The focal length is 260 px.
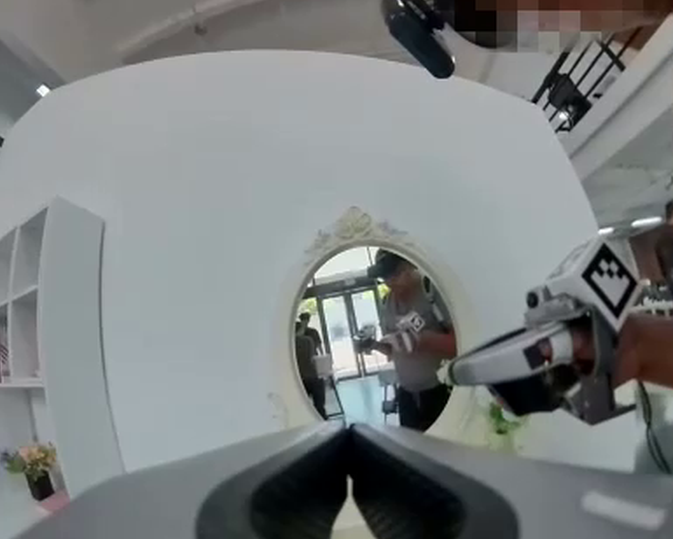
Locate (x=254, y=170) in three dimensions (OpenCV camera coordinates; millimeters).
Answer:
(-262, -319, 812)

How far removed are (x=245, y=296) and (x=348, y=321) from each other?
0.980ft

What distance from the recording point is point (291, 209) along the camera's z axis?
763 mm

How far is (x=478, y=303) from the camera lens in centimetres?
66.4

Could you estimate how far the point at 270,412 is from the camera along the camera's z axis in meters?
0.639

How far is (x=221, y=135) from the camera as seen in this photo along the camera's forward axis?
87.2 centimetres

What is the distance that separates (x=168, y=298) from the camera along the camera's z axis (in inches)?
29.74

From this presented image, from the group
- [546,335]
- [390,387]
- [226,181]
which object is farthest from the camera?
[226,181]

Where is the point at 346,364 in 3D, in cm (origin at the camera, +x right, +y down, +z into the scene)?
(2.9, 26.2, 69.4)

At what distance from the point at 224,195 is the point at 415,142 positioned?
2.055ft

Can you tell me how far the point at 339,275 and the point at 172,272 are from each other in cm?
53.8

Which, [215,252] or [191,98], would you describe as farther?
[191,98]

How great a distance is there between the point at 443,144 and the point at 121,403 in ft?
4.568

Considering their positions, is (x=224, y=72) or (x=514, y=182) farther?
(x=224, y=72)

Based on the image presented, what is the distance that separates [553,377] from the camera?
19.4 centimetres

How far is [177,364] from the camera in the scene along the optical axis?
70.5cm

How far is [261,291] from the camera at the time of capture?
0.718 m

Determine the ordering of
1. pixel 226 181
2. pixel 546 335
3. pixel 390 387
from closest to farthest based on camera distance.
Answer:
pixel 546 335
pixel 390 387
pixel 226 181

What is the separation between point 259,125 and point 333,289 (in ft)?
2.071

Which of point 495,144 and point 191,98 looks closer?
point 495,144

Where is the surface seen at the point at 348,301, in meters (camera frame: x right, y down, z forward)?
(0.034, 0.090, 0.727)

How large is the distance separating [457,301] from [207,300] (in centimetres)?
70.7

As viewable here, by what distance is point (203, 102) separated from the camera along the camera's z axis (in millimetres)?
939
